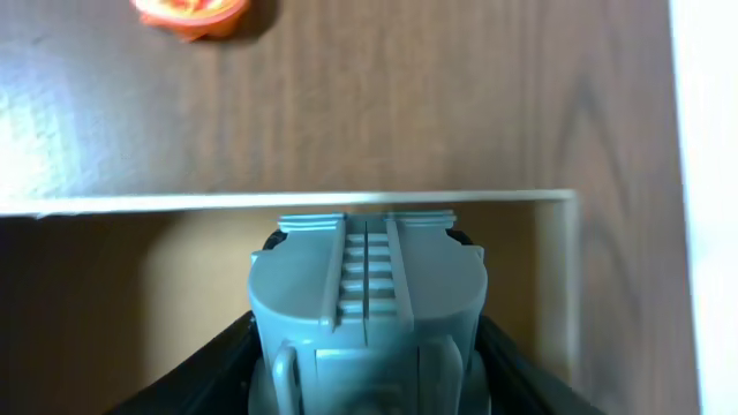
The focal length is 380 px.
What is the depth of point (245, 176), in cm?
17.4
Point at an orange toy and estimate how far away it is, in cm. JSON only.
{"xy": [196, 17], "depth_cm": 14.3}
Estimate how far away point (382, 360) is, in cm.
6.7
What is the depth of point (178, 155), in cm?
16.4
